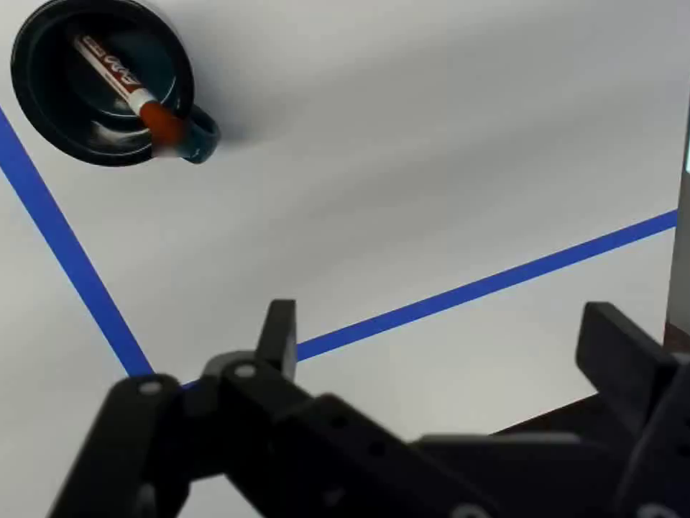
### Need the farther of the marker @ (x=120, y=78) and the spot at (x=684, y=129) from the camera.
The spot at (x=684, y=129).

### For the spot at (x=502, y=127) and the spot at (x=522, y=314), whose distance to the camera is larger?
The spot at (x=522, y=314).

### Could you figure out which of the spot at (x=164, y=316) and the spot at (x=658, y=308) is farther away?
The spot at (x=658, y=308).

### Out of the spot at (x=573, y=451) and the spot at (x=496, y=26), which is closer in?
The spot at (x=573, y=451).

